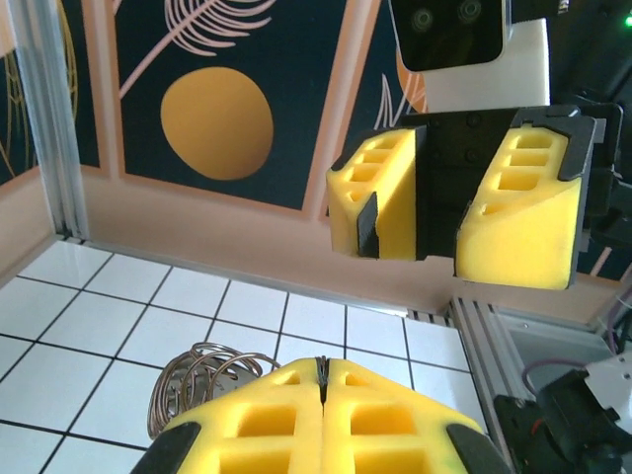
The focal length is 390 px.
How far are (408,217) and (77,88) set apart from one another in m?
0.63

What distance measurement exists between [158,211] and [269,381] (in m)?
0.68

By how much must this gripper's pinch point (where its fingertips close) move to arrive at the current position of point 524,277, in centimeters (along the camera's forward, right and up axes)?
(1.8, 5.9, 2.3)

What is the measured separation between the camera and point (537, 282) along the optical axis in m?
0.11

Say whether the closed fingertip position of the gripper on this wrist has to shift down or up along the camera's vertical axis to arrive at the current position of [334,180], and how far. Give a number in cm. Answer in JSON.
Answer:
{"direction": "up", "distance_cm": 5.6}

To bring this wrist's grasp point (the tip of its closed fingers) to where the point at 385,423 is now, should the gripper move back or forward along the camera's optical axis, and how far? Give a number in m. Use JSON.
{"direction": "back", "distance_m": 0.021}

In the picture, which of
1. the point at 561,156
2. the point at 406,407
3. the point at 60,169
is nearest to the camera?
the point at 406,407

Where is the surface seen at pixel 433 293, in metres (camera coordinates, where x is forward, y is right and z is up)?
(0.746, 0.227, -0.104)

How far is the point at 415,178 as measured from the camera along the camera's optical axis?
0.541ft

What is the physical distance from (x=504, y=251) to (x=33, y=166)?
717 mm

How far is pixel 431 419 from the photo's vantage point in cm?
6.5

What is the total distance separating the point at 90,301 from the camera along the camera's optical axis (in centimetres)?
56.1

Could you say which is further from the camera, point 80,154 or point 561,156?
point 80,154

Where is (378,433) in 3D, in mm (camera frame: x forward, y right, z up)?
(73, 12, -36)

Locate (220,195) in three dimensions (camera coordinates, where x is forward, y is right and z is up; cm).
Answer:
(67.1, -16.0, 7.6)

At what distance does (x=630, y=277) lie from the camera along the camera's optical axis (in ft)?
2.24

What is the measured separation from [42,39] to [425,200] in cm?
61.5

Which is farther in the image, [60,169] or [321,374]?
[60,169]

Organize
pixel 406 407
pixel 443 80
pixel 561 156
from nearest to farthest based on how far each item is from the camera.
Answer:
pixel 406 407
pixel 561 156
pixel 443 80

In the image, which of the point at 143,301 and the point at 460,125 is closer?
the point at 460,125

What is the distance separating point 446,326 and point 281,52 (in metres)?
0.53

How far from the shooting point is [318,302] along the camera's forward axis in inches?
25.93

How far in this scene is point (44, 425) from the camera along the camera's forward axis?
1.357 ft

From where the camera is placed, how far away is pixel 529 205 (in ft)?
0.35

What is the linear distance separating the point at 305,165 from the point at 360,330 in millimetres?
280

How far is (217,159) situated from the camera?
637 millimetres

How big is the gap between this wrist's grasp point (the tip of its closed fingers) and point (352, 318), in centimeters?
56.2
